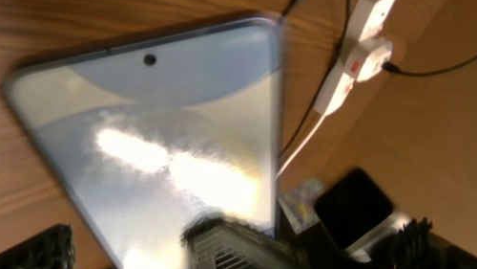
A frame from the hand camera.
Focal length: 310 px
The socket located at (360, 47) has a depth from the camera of forty-one centimetres.
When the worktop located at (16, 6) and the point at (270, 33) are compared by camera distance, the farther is the point at (270, 33).
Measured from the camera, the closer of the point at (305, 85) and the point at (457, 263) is the point at (457, 263).
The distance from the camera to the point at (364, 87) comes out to sixty-eight centimetres.
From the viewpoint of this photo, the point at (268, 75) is thirty-five centimetres away.
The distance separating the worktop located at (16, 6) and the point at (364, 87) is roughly sixty-five centimetres.
